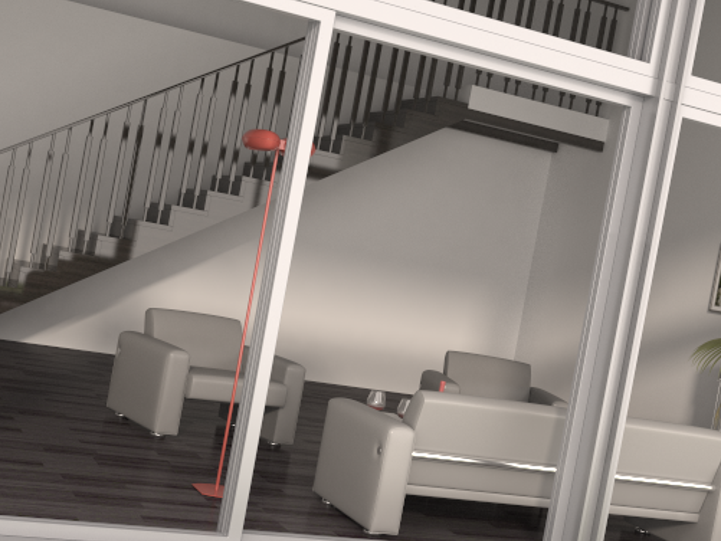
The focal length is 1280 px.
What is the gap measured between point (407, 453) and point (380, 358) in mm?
6736

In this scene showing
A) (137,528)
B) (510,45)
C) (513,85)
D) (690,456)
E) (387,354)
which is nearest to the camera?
(137,528)

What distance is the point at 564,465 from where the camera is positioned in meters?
5.75

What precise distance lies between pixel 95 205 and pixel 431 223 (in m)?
3.28

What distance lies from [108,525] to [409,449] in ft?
4.97

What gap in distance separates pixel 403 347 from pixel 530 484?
21.2 feet

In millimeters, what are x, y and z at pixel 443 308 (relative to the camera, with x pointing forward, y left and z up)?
(12833, -845, -385)

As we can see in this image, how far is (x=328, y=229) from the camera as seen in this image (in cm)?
1233

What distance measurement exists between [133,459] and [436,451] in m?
1.76

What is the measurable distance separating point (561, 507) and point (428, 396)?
800 mm

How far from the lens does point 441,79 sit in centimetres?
1373

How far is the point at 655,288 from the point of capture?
434 inches

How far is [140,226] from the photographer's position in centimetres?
1069

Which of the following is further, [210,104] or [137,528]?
[210,104]

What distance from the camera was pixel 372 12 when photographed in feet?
16.9

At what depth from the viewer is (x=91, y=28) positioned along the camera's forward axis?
1140 cm

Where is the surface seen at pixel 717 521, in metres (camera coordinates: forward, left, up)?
(6.58, -1.88, -1.32)

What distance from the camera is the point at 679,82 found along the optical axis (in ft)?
18.6

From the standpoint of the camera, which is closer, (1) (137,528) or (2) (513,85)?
(1) (137,528)

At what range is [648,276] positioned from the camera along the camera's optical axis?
18.6 ft

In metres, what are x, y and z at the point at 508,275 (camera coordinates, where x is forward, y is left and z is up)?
(13.07, -1.53, -0.05)

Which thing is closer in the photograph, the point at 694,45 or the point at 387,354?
the point at 694,45

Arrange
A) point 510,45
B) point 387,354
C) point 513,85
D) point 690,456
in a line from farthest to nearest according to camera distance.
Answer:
point 513,85 → point 387,354 → point 690,456 → point 510,45
